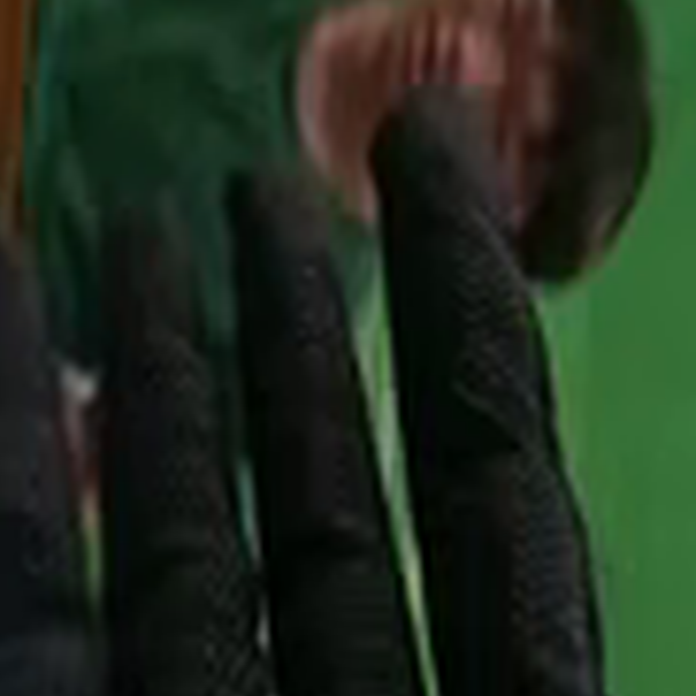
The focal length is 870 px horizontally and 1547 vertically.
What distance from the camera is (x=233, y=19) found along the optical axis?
0.95 meters

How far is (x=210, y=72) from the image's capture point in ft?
3.07

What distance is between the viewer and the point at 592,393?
1.35 metres

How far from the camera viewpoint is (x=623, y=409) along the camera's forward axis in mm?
1352

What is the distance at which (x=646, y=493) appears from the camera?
4.419ft
